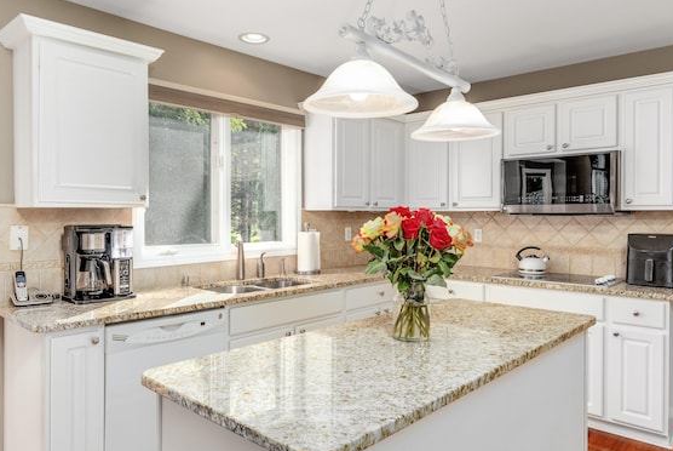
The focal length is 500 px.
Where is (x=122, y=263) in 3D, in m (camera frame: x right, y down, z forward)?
(-1.13, 0.20, 2.65)

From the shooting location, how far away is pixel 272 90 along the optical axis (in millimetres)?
3775

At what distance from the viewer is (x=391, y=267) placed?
165 centimetres

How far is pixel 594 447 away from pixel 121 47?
3479mm

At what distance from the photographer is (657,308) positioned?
2.94 meters

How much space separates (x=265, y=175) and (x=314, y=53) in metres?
0.95

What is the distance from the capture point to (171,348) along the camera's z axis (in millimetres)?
2488

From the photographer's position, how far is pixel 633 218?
355 centimetres

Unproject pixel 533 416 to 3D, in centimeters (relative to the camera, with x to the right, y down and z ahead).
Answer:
(67, 65, 171)

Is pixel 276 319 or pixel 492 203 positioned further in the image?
pixel 492 203

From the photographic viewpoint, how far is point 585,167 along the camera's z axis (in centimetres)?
338

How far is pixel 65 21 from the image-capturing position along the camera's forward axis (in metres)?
2.72

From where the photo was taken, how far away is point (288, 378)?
1321 mm

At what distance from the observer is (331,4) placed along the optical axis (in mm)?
2758

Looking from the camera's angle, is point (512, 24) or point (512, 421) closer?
point (512, 421)

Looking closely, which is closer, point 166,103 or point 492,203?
point 166,103

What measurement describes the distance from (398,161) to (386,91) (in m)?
2.91

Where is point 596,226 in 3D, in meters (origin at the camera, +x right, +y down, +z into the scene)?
(1.92, 0.01, 3.73)

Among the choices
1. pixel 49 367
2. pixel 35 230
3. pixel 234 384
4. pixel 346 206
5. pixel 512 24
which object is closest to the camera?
pixel 234 384

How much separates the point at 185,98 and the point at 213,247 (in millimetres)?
992

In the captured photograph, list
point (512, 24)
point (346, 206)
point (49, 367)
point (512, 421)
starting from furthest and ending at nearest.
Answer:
point (346, 206), point (512, 24), point (49, 367), point (512, 421)

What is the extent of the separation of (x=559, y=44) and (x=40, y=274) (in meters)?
3.45

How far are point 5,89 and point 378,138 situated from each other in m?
2.61
